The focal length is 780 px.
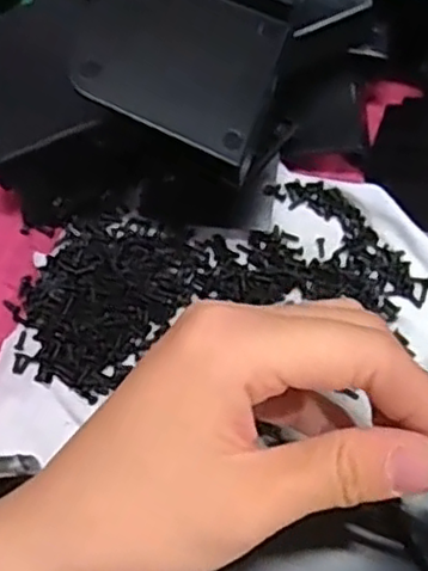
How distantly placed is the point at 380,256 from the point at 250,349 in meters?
0.140

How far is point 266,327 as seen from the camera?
202mm

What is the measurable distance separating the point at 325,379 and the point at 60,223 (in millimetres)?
169

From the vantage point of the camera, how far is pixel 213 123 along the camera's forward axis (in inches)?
11.22

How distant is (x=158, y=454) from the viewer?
0.663ft

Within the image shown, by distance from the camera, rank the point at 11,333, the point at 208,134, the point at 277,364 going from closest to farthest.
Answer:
the point at 277,364 < the point at 208,134 < the point at 11,333

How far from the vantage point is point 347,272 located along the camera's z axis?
1.046 ft

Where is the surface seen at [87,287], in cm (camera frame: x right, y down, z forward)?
(-5.0, 0.1, 31.1)

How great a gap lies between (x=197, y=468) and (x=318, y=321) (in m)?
0.050

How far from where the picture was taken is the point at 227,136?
28.2cm

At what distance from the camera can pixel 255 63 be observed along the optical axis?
11.68 inches

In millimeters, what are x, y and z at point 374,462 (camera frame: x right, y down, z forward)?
(43, 47, 204)

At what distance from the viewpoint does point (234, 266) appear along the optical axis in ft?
1.060

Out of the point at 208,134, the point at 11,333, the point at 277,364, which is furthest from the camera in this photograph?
the point at 11,333

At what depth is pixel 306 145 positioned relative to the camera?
0.350 meters

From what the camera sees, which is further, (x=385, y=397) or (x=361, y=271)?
(x=361, y=271)

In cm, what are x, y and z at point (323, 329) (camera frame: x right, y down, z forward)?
(2.9, 1.2, 20.6)

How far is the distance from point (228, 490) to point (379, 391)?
4.8 centimetres

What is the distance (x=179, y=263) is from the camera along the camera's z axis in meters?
0.322

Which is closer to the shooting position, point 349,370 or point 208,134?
point 349,370

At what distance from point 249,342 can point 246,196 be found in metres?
0.145

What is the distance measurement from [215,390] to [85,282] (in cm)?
12.9
